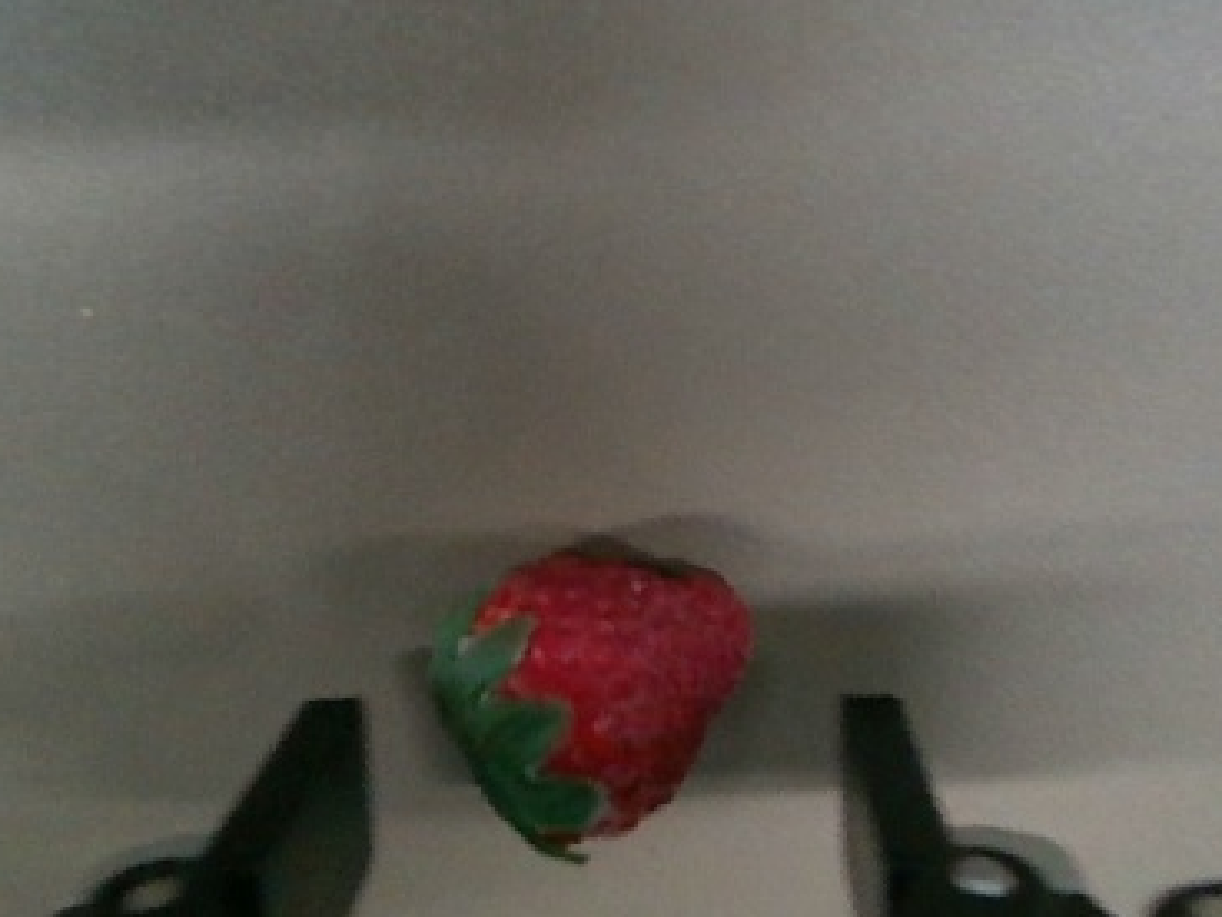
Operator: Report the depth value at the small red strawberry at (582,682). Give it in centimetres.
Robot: Roughly 14.1 cm.
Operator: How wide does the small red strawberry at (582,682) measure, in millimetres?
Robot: 35 mm, roughly.
